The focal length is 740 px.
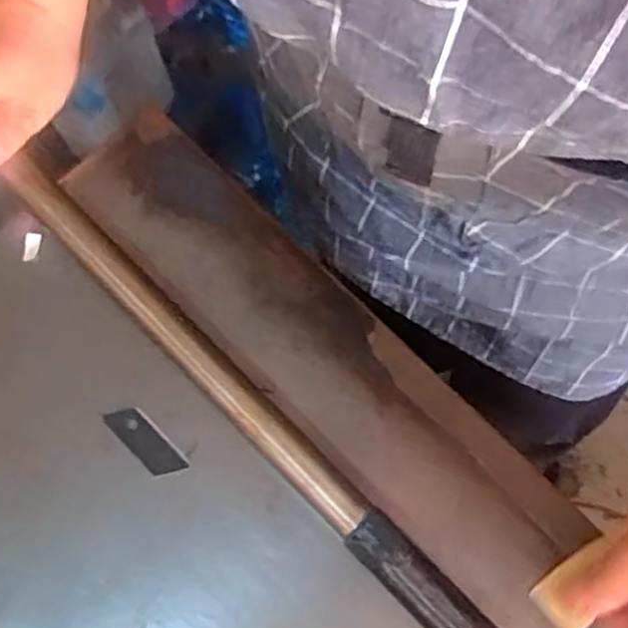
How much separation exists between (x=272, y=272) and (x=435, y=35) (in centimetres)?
19.6

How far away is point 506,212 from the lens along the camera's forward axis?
1.290ft

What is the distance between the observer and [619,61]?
0.194 meters

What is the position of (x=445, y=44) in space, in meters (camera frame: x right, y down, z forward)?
(0.039, -0.079, 0.225)

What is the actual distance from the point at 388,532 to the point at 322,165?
0.848 ft

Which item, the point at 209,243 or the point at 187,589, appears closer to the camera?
the point at 187,589

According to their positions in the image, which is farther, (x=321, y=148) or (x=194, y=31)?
(x=194, y=31)

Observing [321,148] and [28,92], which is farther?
[321,148]

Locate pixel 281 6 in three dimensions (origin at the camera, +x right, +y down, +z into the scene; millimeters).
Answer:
(-11, -104, 263)

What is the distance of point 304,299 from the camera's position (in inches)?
15.61

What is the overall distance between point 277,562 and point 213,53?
1229 millimetres

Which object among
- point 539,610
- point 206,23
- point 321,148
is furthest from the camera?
point 206,23

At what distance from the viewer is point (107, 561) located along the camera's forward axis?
348 millimetres

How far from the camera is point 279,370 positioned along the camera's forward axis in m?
0.380

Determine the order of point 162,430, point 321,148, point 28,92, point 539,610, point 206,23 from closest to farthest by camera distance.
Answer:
point 539,610
point 162,430
point 28,92
point 321,148
point 206,23

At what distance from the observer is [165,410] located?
0.376 metres

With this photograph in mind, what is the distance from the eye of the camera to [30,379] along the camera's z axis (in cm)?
38.2

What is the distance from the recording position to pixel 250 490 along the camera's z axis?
0.359 metres

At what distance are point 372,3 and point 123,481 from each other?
0.246m

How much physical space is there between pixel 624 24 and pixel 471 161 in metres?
0.170

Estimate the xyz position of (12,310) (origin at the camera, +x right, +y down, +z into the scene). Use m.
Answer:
(-0.159, -0.001, 0.396)

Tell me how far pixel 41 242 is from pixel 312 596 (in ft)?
0.777

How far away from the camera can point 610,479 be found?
3.671ft
